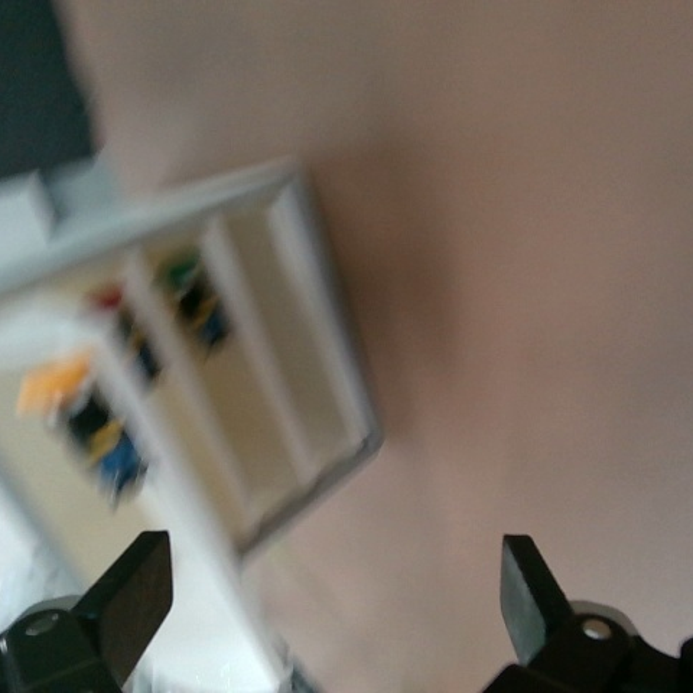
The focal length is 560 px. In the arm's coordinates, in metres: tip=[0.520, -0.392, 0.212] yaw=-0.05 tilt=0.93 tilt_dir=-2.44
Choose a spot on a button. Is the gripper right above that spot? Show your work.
Button: at (85, 419)
Where the gripper would land: (646, 281)
Gap right in the image ≈ -0.253 m
Gap up in the image ≈ -0.114 m
Image right, in the arm's axes = (cos(yaw), sin(yaw)) = (cos(-0.05), sin(-0.05)) = (0.999, -0.050)
Image up, in the arm's axes = (-sin(yaw), cos(yaw)) = (0.050, 0.999)
Move = gap right * image right + gap up * image up = -0.253 * (0.999, -0.050) + (-0.114) * (0.050, 0.999) = (-0.258, -0.101) m
New position = tip + move = (0.520, -0.392) + (-0.258, -0.101) = (0.262, -0.493) m
Length of the move = sqrt((-0.258)^2 + (-0.101)^2) = 0.277 m
Lined up (within 0.02 m)? 0.277 >= 0.02, so no
